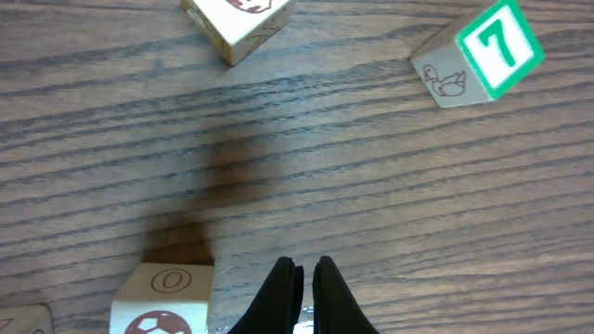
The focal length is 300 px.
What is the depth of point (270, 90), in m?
0.128
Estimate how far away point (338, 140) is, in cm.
13.6
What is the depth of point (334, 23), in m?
0.130
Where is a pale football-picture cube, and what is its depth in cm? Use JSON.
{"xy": [160, 305], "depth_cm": 9.8}
